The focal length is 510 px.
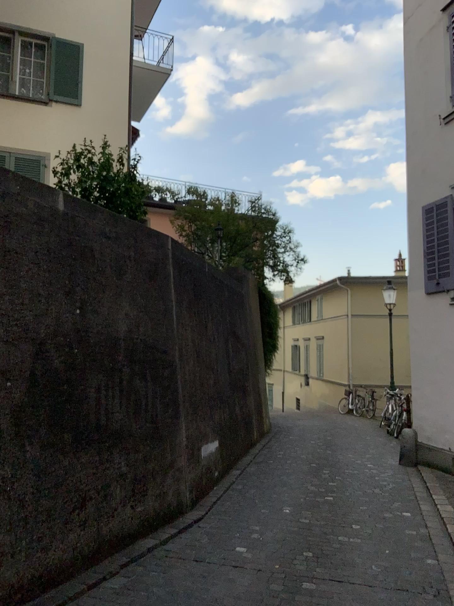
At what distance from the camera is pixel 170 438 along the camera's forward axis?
485cm

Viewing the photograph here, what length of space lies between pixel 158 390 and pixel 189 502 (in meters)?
1.18

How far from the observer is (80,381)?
3.71m

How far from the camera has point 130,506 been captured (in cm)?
410

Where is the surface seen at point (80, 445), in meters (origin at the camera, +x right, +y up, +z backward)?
(-1.06, -1.03, -3.64)

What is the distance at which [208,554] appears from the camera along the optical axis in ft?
12.8

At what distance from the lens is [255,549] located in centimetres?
403

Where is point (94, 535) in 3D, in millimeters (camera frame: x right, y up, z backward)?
(-957, -1675, -3643)

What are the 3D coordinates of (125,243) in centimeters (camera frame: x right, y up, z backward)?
(-90, 50, -446)

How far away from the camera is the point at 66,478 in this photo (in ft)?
11.3

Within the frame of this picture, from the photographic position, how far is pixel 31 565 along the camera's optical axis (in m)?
3.04

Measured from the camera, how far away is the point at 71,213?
3848mm

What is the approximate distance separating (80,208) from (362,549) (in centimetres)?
354

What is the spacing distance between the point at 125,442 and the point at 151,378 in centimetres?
68

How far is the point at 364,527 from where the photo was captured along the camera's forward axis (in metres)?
4.61
